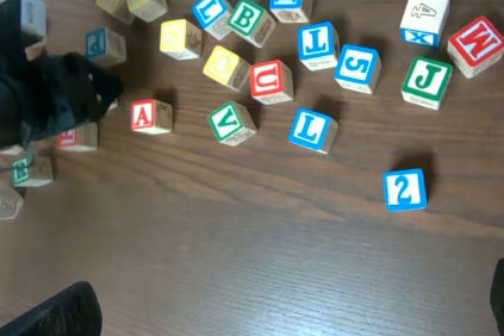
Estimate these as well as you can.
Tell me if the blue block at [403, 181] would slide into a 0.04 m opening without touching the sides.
yes
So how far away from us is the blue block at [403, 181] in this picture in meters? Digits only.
0.295
